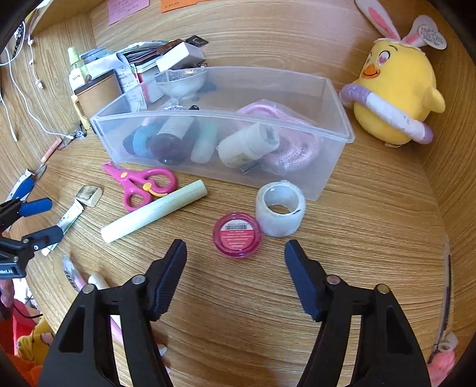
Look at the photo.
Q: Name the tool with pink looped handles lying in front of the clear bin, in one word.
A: Scissors
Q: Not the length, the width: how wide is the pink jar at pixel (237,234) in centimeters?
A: ~3.6 centimetres.
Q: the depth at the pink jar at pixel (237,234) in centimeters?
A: ~13.1 centimetres.
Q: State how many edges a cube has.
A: A cube has twelve edges.
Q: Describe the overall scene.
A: A wooden table holds a clear plastic bin with assorted items in it, and more small objects lie around the bin. A yellow plush toy with bunny ears sits at the back right. Black robotic fingers reach in from the bottom and left edges.
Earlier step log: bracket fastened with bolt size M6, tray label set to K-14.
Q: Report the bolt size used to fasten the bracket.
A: Bolt size M6
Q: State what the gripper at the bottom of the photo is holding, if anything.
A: The gripper at the bottom isn't holding anything.
